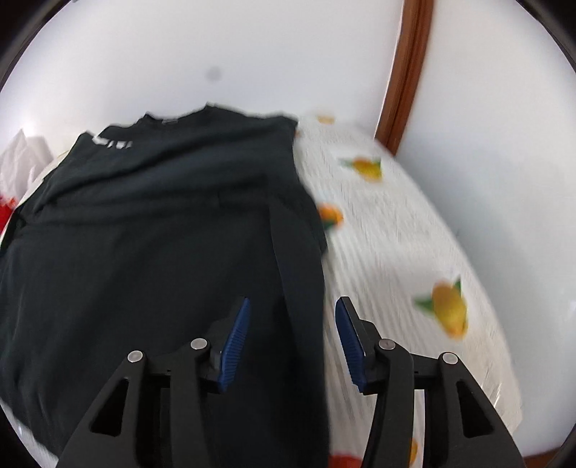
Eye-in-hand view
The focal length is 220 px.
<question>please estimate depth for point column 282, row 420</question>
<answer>11.1 centimetres.</answer>
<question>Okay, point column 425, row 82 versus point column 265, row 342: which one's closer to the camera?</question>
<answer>Point column 265, row 342.</answer>
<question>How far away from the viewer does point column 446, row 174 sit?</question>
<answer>38.5 centimetres.</answer>
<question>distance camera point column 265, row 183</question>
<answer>24.1 centimetres.</answer>
